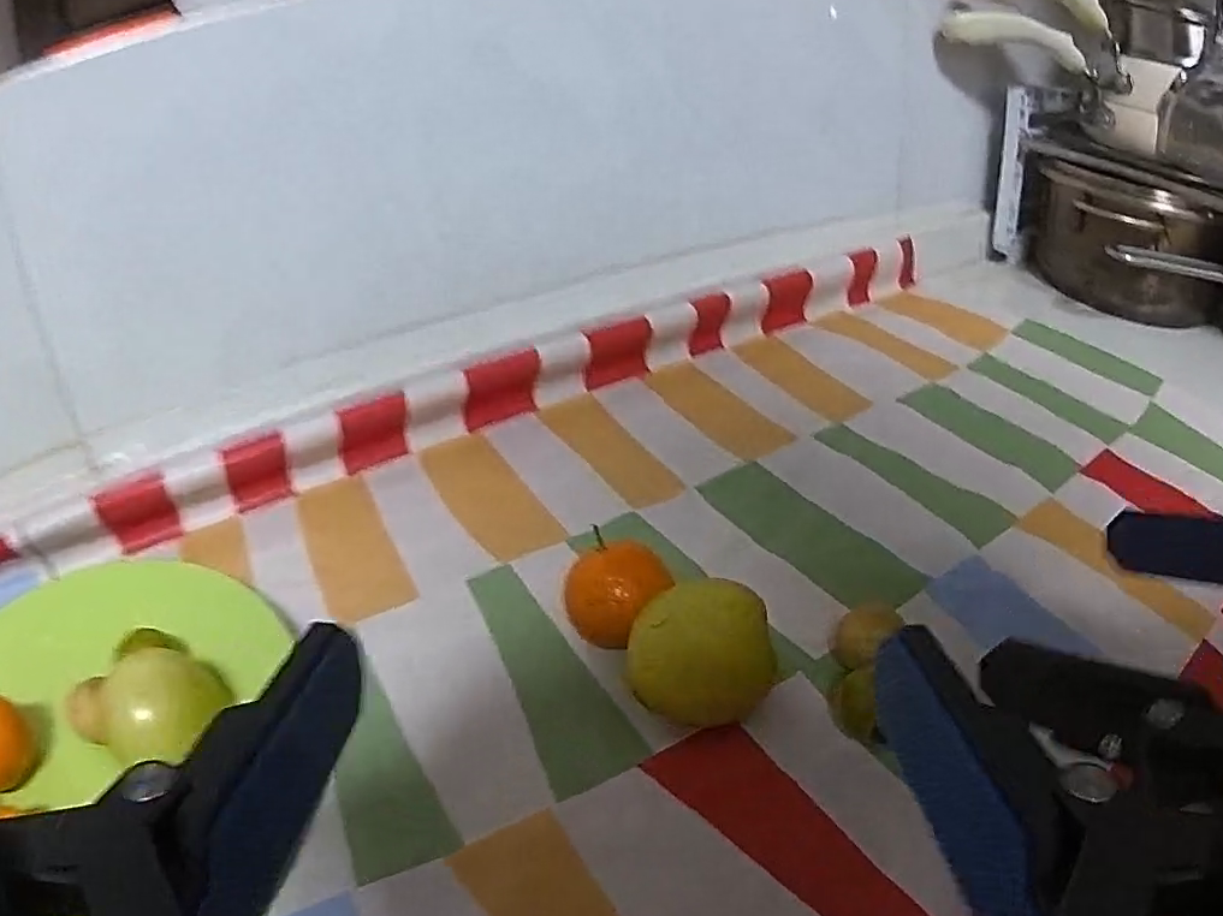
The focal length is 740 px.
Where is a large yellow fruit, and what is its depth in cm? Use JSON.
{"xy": [701, 666], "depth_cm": 21.4}
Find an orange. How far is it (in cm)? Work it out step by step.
Position in the image: (615, 580)
Edges: (578, 633), (645, 546)
Apparent span = √((645 - 578)² + (633 - 546)²) = 110 px
True span ≈ 3.9 cm
Depth = focal length · true span / apparent span = 740 · 3.9 / 110 = 26.2 cm
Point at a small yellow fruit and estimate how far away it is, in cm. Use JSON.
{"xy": [855, 638], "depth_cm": 23.7}
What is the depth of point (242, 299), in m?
0.326
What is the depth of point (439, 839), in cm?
20.0
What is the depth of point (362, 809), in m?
0.208
